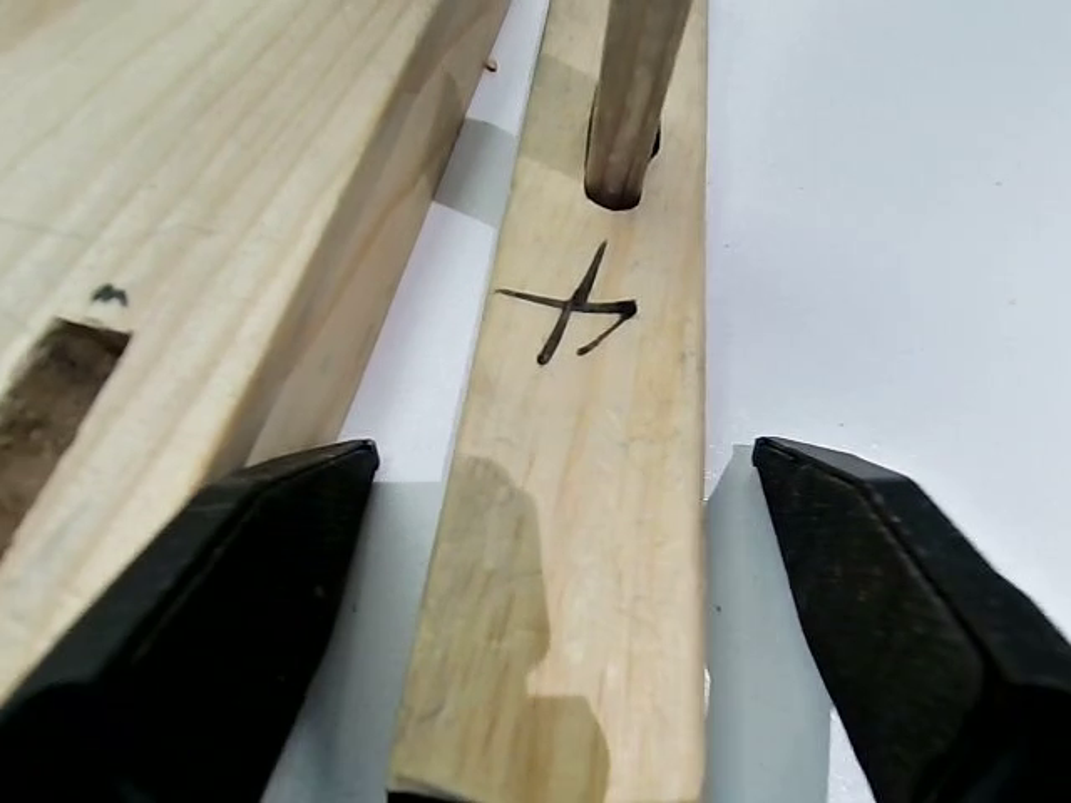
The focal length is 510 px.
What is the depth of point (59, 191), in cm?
10.0
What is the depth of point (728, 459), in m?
0.108
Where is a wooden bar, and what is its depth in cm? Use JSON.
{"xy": [645, 29], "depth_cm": 7.2}
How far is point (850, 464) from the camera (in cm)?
8.0
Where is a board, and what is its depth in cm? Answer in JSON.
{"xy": [556, 678], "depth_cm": 6.9}
